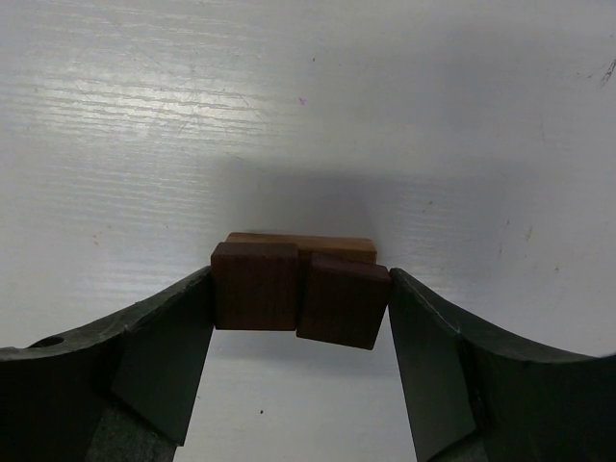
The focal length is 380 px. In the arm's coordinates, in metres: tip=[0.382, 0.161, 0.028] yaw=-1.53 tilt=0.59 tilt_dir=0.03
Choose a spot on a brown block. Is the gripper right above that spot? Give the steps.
Brown block: pixel (255, 276)
Spot straight below the gripper: (301, 276)
Error right in the picture ≈ -0.016 m
Error up in the picture ≈ 0.007 m
Picture right, in the arm's axes = (cos(yaw), sin(yaw)) = (cos(-1.53), sin(-1.53)) = (0.041, -0.999)
Picture up, in the arm's axes = (-sin(yaw), cos(yaw)) = (0.999, 0.041)
Move = error right × picture right + error up × picture up = -0.016 × (0.041, -0.999) + 0.007 × (0.999, 0.041) = (0.006, 0.016) m
New position = tip + move = (0.382, 0.161) + (0.006, 0.016) = (0.388, 0.177) m
Length of the move = √(0.006² + 0.016²) = 0.017 m
Lined up (within 0.02 m)? 0.017 < 0.02, so yes
